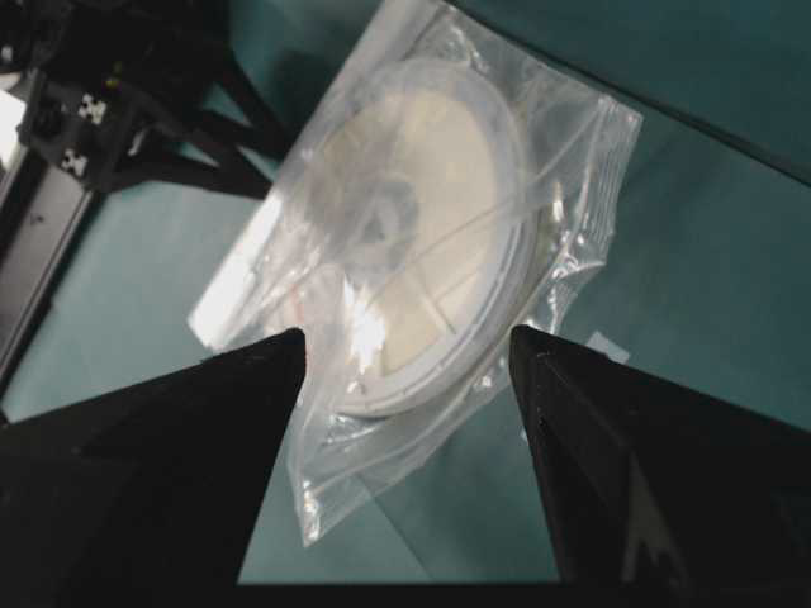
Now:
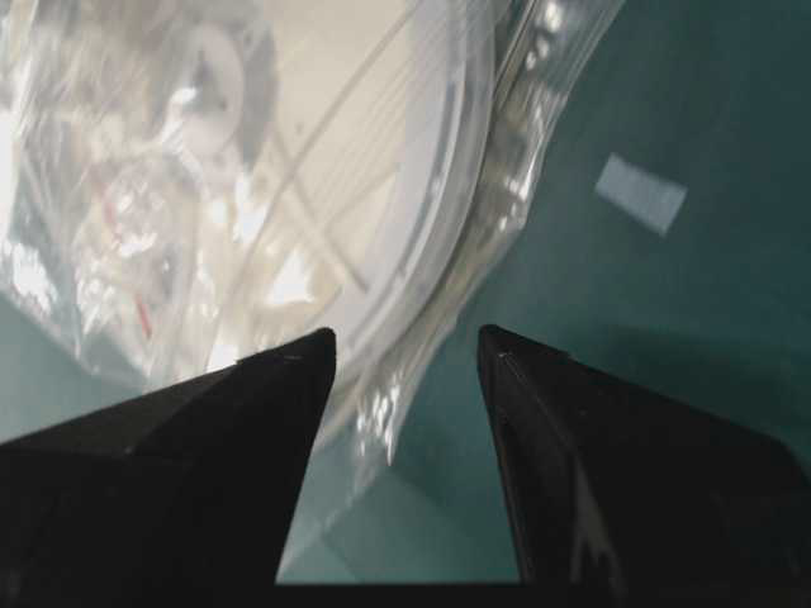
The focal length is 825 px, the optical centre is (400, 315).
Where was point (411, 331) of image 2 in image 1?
[477, 361]
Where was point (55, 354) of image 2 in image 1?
hidden
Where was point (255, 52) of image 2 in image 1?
[407, 209]
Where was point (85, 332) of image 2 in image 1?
hidden
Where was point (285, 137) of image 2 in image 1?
[418, 254]
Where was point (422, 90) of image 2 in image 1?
[497, 231]
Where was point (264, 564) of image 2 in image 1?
on the gripper
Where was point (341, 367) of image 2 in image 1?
[434, 385]
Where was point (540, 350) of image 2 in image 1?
on the gripper
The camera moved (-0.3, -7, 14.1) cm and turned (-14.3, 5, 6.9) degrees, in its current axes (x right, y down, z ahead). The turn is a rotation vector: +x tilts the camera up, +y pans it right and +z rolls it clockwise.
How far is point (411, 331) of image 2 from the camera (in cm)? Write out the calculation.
Same point in image 1: (477, 361)
Lens distortion: small
With the camera's turn undone = (477, 361) rotated by (14.3, -5, -6.9) degrees = (398, 148)
Parallax in y = 148 − 331 = -183 px
Pixels from centre = 148 − 315 = -167 px
Depth = (focal length × move down − pixels from centre × move ahead) ÷ parallax = (825 × (-7) − (-167) × 14.1) ÷ (-183) = (-5775 − (-2354.7)) ÷ (-183) = -3420.3 ÷ (-183) = 18.7 cm
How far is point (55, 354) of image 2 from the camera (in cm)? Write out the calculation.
Same point in image 1: hidden, so can't triangulate
Depth by eye ≈ 29.8 cm
